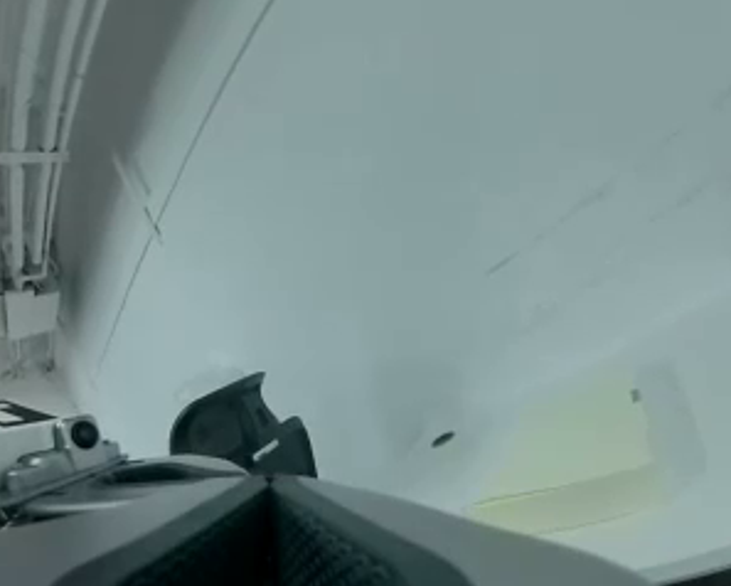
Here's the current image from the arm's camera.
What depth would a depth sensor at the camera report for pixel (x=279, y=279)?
1.31 meters
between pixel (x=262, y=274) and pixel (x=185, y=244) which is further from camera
Pixel (x=185, y=244)
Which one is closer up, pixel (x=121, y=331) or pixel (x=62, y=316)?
Pixel (x=121, y=331)
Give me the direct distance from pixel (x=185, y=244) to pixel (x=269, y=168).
0.66 meters
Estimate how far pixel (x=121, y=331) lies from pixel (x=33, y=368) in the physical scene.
3.05 meters
